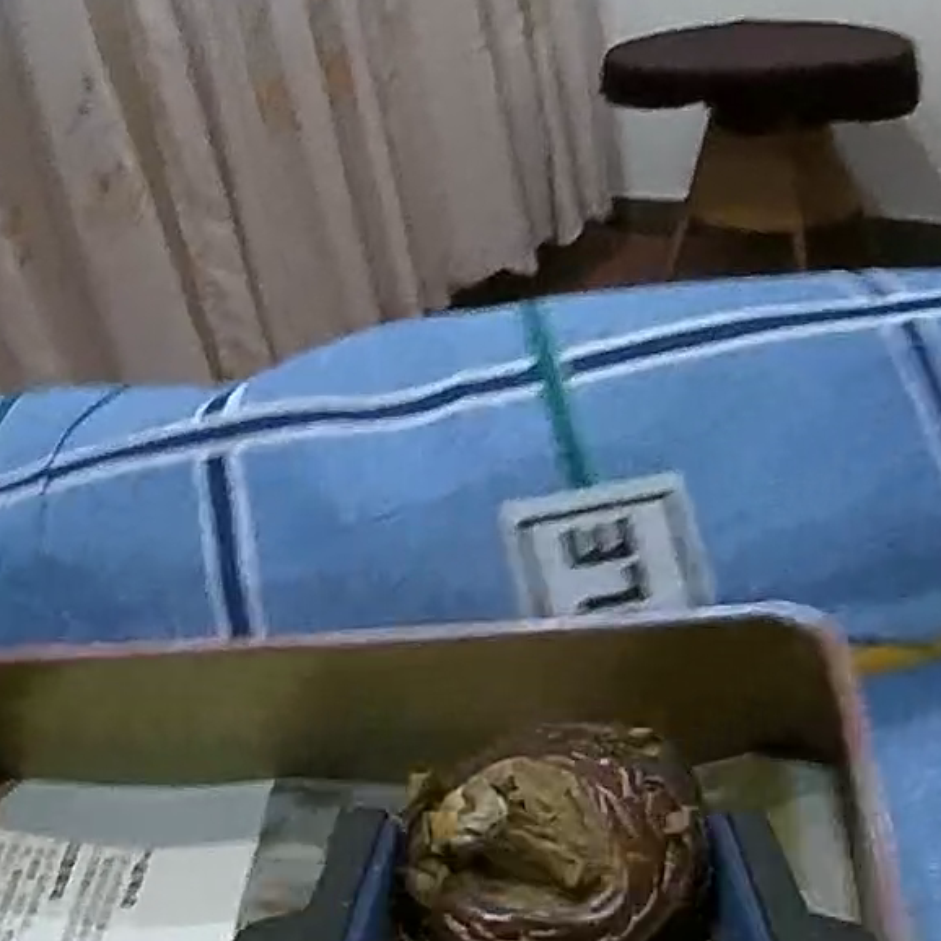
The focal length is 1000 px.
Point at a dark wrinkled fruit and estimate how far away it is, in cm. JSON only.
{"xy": [557, 894], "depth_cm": 10.5}
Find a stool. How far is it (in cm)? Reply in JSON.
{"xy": [775, 85], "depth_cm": 156.1}
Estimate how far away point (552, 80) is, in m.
2.024
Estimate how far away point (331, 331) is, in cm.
165.8
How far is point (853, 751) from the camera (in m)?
0.136
